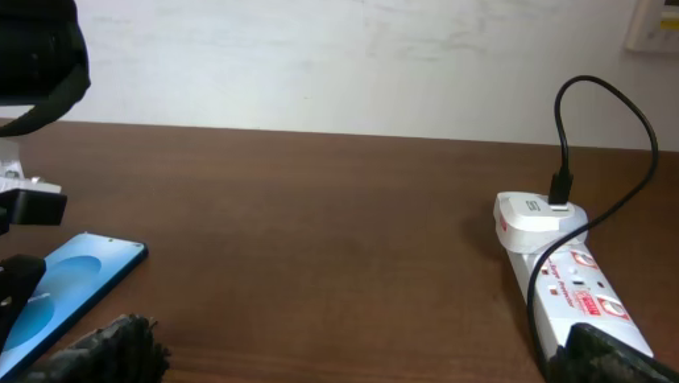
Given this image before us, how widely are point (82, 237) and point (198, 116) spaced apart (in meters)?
0.283

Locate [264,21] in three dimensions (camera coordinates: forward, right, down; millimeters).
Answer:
(558, -97, -221)

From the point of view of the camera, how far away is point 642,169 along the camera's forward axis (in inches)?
21.61

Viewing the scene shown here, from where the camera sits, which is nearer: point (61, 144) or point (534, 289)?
point (534, 289)

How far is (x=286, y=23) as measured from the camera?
557 millimetres

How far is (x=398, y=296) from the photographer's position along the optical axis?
1.125 feet

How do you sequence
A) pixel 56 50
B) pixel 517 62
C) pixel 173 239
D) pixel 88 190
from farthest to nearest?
pixel 517 62 → pixel 88 190 → pixel 173 239 → pixel 56 50

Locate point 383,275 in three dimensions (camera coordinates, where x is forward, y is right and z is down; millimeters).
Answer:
(365, 38, 71)

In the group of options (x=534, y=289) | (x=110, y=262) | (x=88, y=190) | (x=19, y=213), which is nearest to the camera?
(x=19, y=213)

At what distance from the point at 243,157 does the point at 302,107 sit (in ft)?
0.394

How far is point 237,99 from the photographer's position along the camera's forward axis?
2.019ft

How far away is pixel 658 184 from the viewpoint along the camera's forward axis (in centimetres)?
51.3

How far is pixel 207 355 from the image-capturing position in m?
0.294

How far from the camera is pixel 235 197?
1.538 ft

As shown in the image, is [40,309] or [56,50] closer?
[56,50]

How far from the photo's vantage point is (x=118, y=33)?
582mm

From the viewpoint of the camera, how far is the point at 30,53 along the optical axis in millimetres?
236

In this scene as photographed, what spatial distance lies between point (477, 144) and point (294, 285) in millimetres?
374

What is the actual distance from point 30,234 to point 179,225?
131 mm

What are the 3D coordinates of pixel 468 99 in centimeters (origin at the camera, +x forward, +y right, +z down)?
(58.6, 18.1, -12.8)

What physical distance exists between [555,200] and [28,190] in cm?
38.9

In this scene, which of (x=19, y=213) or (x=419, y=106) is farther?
(x=419, y=106)

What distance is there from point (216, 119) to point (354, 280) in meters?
0.380
